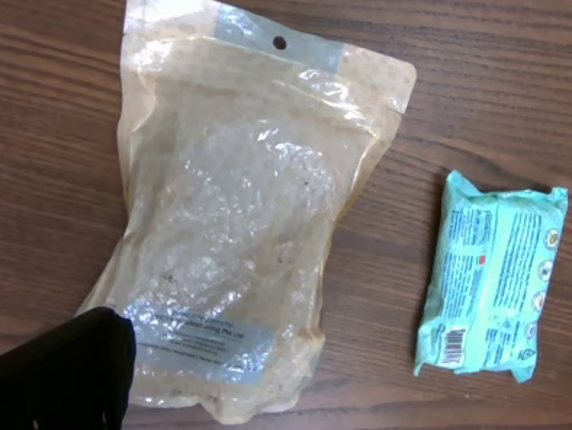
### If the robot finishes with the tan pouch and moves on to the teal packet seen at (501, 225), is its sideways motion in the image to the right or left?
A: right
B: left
A

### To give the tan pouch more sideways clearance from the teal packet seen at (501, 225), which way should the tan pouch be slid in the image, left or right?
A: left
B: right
A

